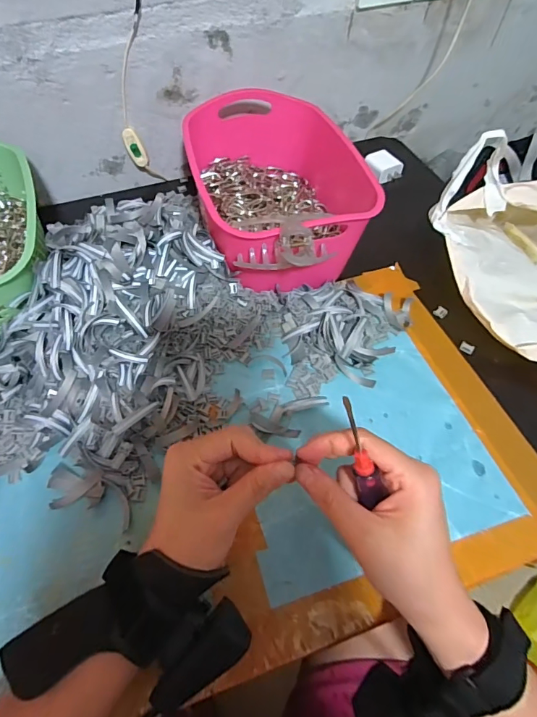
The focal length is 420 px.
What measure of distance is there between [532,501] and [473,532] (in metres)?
0.064

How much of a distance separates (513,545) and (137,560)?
0.308 metres

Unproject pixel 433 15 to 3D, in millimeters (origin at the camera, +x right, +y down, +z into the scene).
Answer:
(238, -500, 569)

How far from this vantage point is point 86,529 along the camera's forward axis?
37.8 cm

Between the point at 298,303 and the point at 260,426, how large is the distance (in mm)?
154

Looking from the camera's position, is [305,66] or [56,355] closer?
[56,355]

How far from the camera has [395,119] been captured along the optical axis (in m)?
0.704

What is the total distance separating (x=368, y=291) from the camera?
53.4 cm

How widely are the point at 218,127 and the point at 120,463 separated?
454mm

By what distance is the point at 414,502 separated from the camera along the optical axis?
0.272m

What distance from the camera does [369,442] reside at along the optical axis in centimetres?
28.7

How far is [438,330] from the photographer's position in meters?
0.495

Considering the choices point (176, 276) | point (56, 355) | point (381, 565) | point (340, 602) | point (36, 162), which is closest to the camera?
point (381, 565)

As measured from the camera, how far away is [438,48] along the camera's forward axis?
2.029 ft

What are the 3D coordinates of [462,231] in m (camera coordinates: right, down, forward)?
(0.231, -0.159, 0.518)

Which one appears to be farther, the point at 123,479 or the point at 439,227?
the point at 439,227

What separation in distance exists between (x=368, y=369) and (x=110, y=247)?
30.9cm

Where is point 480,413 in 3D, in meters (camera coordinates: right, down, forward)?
(0.208, 0.049, 0.456)

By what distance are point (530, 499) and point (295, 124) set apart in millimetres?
504

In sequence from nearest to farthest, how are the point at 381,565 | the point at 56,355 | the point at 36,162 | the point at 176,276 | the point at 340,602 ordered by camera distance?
the point at 381,565 → the point at 340,602 → the point at 56,355 → the point at 176,276 → the point at 36,162

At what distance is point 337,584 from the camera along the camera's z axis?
0.369m

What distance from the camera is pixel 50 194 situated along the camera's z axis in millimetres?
590

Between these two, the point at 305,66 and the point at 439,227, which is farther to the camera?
the point at 305,66
